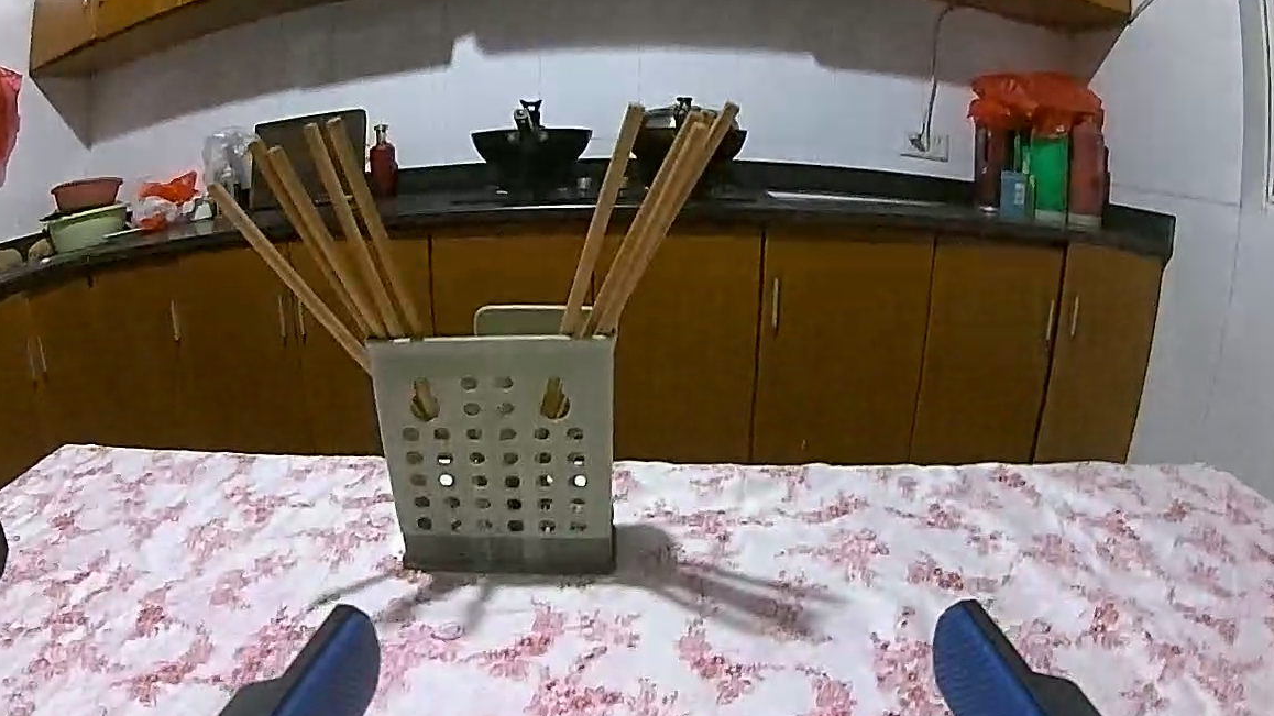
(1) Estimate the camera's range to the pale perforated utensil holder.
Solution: About 0.373m from the camera.
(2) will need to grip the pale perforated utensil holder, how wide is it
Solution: Probably around 0.129m.
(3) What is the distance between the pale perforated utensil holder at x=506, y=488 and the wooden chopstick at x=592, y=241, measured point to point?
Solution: I get 0.148m.
